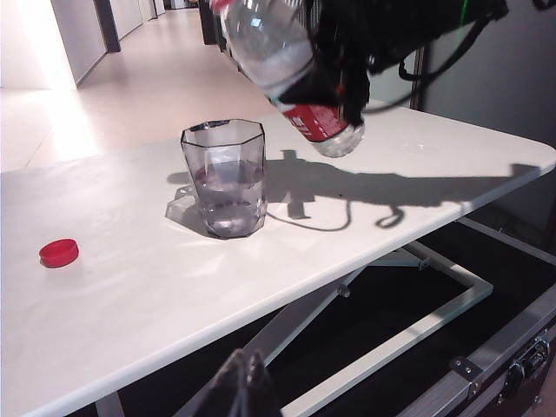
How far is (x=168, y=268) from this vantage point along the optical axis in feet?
1.203

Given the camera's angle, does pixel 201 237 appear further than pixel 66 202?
No

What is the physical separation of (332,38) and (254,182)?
0.480ft

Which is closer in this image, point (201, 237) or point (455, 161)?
point (201, 237)

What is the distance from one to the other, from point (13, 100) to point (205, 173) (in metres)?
4.305

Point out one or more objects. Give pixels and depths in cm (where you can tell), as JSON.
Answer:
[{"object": "bottle", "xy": [279, 60]}, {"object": "mug", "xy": [224, 177], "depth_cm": 37.0}, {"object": "cap", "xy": [58, 253], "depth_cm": 37.6}]

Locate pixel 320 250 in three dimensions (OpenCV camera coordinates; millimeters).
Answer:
(33, 39, 377)

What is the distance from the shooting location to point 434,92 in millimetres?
1424

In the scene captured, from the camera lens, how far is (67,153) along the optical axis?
2633 millimetres

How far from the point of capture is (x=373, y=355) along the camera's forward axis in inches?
20.63

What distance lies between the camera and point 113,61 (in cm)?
497.2

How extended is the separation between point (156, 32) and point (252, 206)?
20.706 ft

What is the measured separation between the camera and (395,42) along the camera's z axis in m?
0.315

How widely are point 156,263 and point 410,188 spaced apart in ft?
0.986

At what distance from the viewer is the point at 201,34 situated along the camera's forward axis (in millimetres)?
5657

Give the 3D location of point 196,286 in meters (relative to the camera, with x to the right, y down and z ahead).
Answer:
(-0.077, 0.066, 0.342)

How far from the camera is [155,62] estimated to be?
4.708 meters

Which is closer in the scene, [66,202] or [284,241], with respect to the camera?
[284,241]
